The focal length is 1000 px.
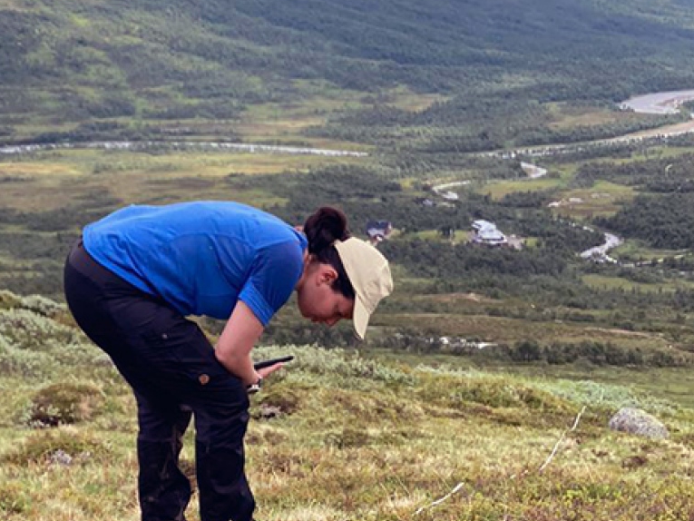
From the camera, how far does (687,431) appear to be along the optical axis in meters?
25.8

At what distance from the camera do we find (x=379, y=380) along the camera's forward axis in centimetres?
3170

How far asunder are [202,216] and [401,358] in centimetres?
4583

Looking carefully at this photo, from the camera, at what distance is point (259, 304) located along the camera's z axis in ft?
24.7

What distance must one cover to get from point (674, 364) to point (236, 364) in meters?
51.4

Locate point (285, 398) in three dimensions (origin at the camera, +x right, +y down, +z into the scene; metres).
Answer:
(-1.46, 3.27, 23.60)

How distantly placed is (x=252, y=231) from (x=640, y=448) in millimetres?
15747

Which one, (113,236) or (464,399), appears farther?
(464,399)

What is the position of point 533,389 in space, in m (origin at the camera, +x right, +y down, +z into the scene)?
(5.59, 3.89, 30.72)

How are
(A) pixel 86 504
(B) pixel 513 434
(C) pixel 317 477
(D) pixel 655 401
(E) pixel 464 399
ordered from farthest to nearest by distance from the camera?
(D) pixel 655 401
(E) pixel 464 399
(B) pixel 513 434
(C) pixel 317 477
(A) pixel 86 504

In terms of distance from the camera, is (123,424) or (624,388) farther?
(624,388)

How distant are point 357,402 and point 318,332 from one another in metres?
40.5

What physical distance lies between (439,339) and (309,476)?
53.4 metres

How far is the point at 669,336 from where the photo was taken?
69.5 m

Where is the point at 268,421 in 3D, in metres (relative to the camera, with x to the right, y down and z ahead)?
(-1.75, 3.55, 22.01)

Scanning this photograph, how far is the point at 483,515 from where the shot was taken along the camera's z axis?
9152 millimetres

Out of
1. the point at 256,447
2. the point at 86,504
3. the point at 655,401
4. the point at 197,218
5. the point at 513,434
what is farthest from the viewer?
the point at 655,401

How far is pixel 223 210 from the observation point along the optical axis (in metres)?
7.87

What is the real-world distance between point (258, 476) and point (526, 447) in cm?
783

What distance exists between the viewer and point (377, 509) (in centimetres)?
983

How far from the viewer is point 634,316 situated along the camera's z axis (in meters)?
82.0

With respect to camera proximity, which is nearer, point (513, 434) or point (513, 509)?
point (513, 509)

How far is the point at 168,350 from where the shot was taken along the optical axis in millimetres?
7731
